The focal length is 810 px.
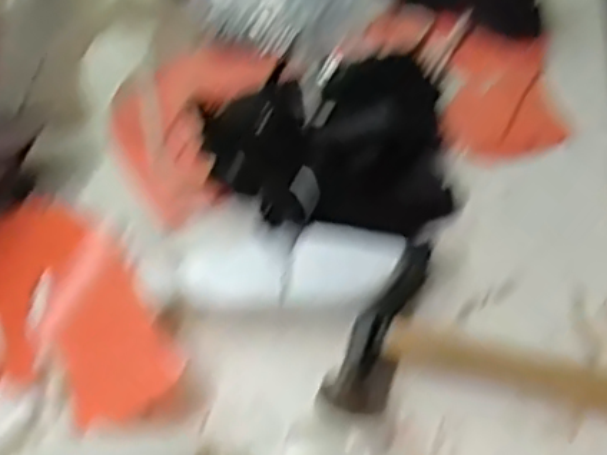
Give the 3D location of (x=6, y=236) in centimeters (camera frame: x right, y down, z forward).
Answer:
(-25.1, 0.8, 69.5)

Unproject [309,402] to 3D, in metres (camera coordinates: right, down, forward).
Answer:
(0.004, 0.113, 0.519)

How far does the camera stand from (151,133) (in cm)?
78.4

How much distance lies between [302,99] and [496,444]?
1.132 feet

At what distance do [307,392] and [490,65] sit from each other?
0.408m

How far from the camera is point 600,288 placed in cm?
55.5

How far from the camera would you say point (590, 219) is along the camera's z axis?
0.598 metres

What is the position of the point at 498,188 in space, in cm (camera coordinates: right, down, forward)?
(15.9, -3.2, 65.1)

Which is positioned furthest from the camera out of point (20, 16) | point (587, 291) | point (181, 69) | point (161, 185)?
point (20, 16)

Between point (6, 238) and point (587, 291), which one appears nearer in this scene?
point (587, 291)

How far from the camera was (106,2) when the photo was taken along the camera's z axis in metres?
1.053

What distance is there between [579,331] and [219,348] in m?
0.248

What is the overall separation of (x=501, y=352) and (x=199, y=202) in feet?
0.987

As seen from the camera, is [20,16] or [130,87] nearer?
[130,87]

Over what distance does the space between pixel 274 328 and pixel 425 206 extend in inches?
6.47

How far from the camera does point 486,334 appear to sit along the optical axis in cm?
56.1

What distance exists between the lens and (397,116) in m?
0.670

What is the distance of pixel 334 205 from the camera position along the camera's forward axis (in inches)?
24.32

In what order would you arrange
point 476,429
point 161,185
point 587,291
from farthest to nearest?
point 161,185 → point 587,291 → point 476,429

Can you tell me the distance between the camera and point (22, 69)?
0.942 m

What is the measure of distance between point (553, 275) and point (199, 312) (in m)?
0.261

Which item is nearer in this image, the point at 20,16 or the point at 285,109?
the point at 285,109

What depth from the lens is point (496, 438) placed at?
49.8cm
